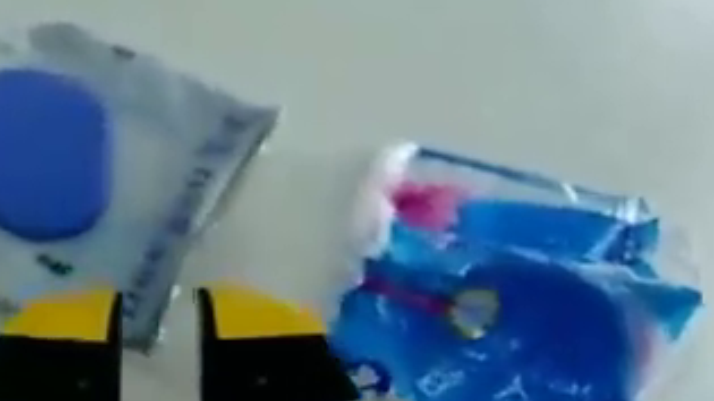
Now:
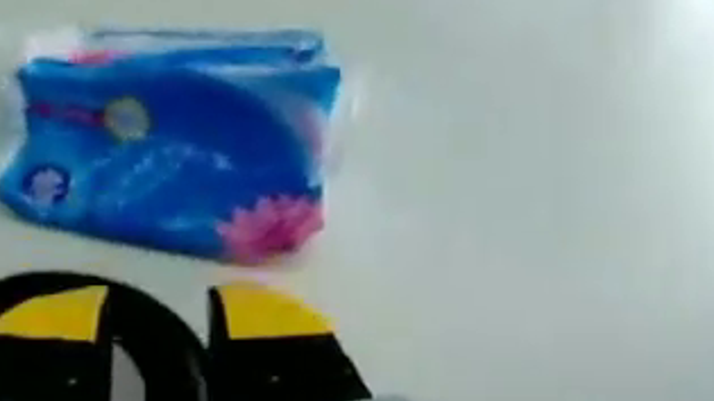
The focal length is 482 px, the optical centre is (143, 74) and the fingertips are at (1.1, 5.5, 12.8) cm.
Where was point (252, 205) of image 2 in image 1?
out of view
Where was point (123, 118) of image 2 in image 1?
[469, 310]
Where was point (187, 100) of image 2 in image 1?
[537, 291]
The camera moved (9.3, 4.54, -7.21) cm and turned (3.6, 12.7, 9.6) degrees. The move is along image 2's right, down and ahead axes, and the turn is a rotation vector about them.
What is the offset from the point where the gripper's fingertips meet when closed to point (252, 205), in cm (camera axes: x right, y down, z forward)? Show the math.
Same point in image 1: out of view, so can't triangulate
Depth ≈ 16.4 cm
Right of the camera ≈ 3.9 cm
Down from the camera ≈ 4.6 cm
From the fingertips = (right, down, depth) - fingertips = (3.9, 4.6, 16.4) - (1.1, 5.5, 12.8) = (2.8, -0.9, 3.6) cm
Between the fingers? no
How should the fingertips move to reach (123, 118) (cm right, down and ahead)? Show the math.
Same point in image 1: (469, 310)
Lens distortion: too large to triangulate
Depth ≈ 19.7 cm
Right of the camera = (x - centre x) · depth / focal length = (123 - 143) · 19.7 / 482 = -0.8 cm
Down from the camera = (y - centre y) · depth / focal length = (118 - 74) · 19.7 / 482 = 1.8 cm
From the fingertips = (right, down, depth) - fingertips = (-0.8, 1.8, 19.7) - (1.1, 5.5, 12.8) = (-1.9, -3.7, 6.9) cm
Between the fingers? no
